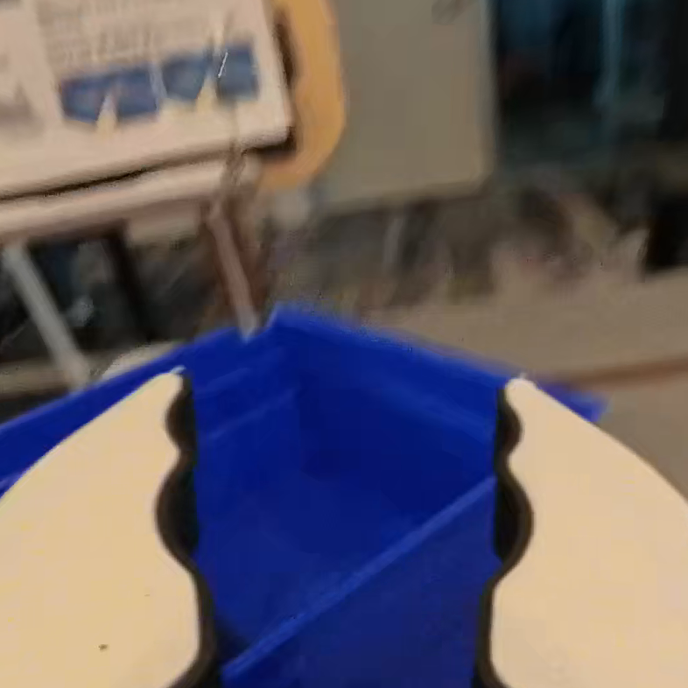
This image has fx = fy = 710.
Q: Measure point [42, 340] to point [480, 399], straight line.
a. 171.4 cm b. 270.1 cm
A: b
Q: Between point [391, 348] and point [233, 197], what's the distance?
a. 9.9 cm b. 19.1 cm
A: b
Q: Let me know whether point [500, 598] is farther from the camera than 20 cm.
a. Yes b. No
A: b
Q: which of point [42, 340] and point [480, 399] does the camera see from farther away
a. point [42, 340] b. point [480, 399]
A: a
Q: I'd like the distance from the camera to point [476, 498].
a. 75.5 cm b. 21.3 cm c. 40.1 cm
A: b
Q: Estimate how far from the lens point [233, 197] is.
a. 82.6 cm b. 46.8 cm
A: b
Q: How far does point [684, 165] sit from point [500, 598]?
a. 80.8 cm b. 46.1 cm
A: a
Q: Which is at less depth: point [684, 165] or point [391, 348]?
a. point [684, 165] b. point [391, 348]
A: b
